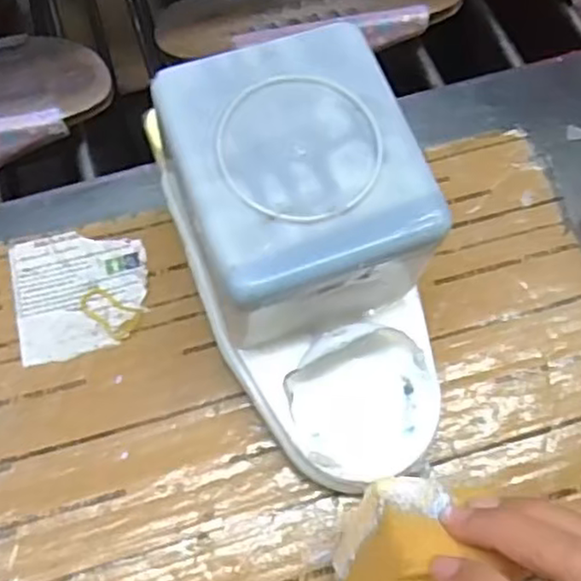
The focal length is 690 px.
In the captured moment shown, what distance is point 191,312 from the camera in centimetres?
36.8

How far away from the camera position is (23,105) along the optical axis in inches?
17.20

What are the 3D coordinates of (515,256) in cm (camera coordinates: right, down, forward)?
(12.7, -1.9, 38.3)

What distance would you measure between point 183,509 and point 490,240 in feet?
0.721

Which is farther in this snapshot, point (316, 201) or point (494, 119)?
point (494, 119)

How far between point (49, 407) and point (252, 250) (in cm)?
15.9

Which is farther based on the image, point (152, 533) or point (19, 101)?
point (19, 101)

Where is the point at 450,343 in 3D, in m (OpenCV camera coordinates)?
(0.085, 0.028, 0.363)

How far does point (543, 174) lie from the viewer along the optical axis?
15.83 inches

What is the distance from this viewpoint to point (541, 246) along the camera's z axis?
1.265 feet

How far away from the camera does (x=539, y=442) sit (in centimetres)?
34.5

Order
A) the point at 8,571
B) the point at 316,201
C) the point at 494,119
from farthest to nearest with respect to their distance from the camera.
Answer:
the point at 494,119 → the point at 8,571 → the point at 316,201

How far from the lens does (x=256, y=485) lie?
13.11 inches

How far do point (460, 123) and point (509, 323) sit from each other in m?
0.133

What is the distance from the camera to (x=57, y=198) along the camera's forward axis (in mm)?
403

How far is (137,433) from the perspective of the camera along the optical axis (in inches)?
13.55

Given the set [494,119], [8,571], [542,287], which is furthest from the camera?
[494,119]

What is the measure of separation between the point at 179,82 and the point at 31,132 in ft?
0.639

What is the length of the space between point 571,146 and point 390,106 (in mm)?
190

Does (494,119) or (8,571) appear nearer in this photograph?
(8,571)

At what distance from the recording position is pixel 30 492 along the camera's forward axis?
331 millimetres

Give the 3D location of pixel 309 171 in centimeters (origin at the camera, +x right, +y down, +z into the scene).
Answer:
(0.8, -4.7, 27.2)

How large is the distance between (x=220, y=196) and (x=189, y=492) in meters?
0.152
